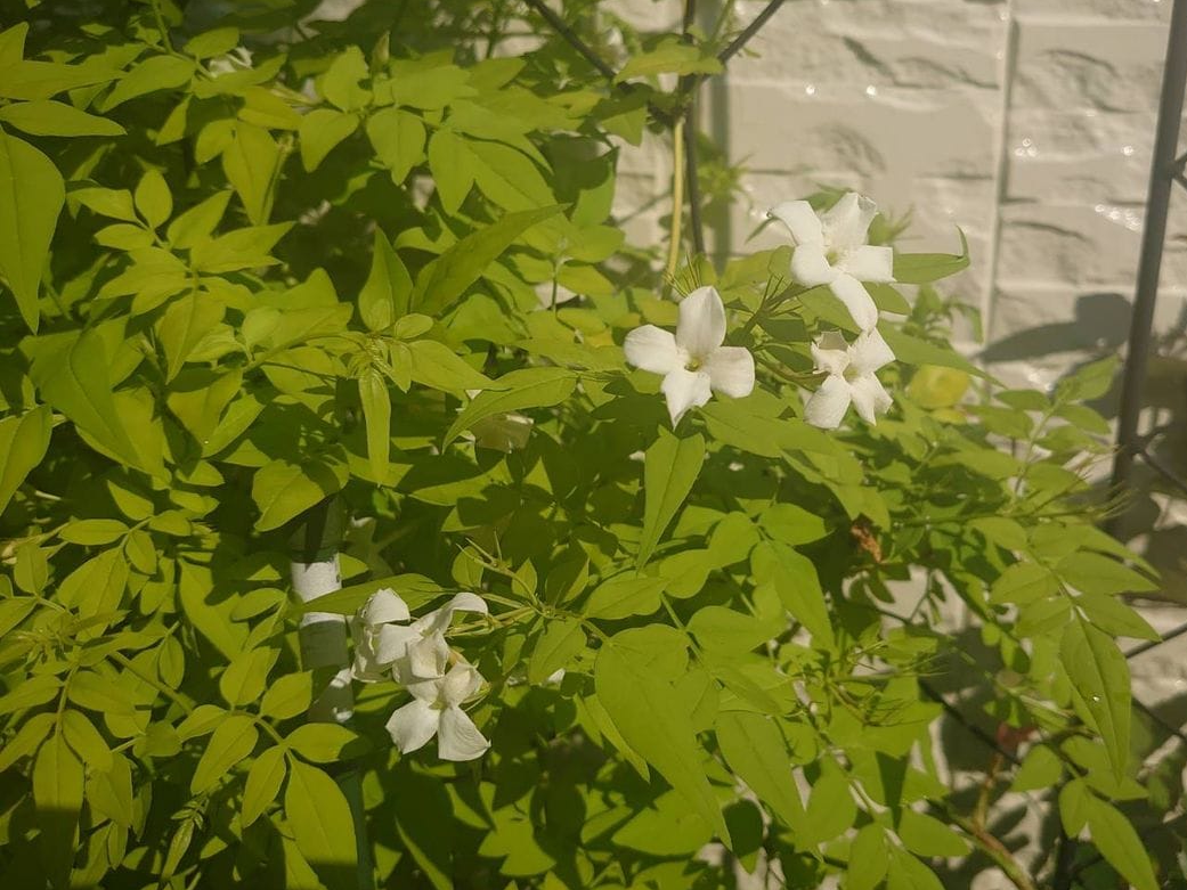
Input: What width must the gripper clear to close on the white flower at pixel (692, 356) in inches? Just the number.
Output: 1.0
Input: How wide is the flower cluster at pixel (830, 352), for grasping purposes in inches? Just the number.
Output: 1.9
Input: Depth estimate for the green leaf at pixel (657, 713), please. Use inches. Just the number.
Output: 7.9
Input: What's the z-distance of the white flower at pixel (692, 356) from the camera in inches? Just the number.
Output: 8.7
